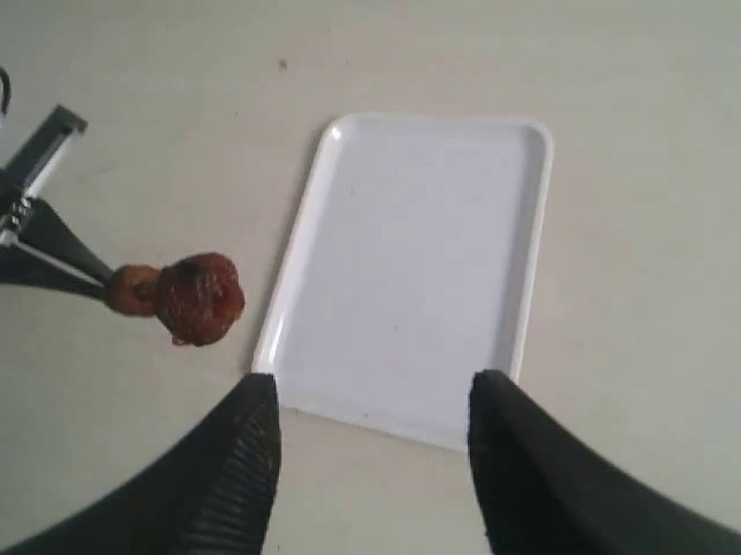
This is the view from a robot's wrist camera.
The real-world width of the white tray is close to 7.8 inches.
